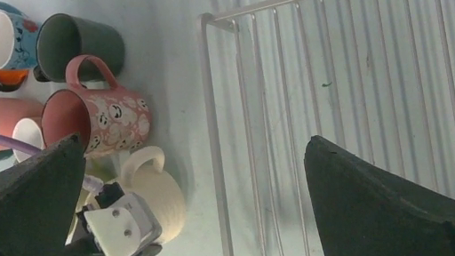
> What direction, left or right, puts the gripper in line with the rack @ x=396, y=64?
Right, no doubt.
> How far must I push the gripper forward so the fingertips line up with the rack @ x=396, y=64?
Estimated 182 mm.
